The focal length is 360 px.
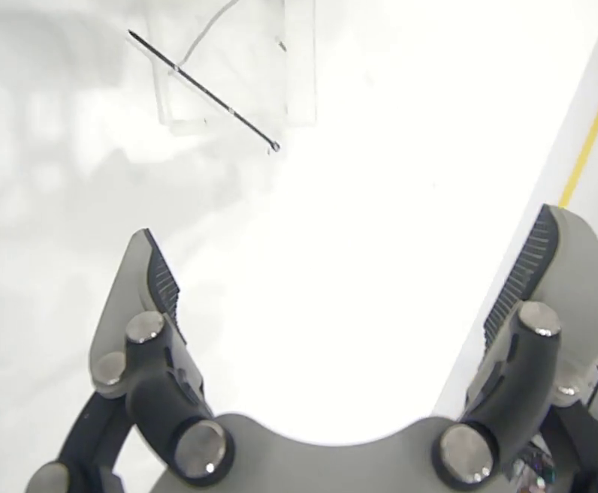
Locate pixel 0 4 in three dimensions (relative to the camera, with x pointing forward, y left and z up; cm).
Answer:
(17.5, 15.6, 12.4)

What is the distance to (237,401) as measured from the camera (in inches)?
13.81

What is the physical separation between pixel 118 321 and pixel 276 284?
0.23m

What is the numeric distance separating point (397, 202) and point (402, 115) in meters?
0.09

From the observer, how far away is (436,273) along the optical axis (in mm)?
415

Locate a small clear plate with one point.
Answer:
(296, 55)

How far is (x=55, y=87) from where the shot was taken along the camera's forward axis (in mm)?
200

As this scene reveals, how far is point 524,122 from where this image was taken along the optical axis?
39.0 centimetres

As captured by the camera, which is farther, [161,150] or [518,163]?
[518,163]

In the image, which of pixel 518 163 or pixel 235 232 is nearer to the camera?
pixel 235 232

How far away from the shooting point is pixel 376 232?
0.35 metres

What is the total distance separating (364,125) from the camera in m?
0.30

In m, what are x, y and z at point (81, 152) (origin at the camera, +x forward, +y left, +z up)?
(0.219, 0.130, 0.056)

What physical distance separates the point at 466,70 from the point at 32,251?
15.27 inches

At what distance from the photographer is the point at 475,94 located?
1.120 feet

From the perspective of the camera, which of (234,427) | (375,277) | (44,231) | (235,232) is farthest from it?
(375,277)

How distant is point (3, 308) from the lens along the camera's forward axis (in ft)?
0.76
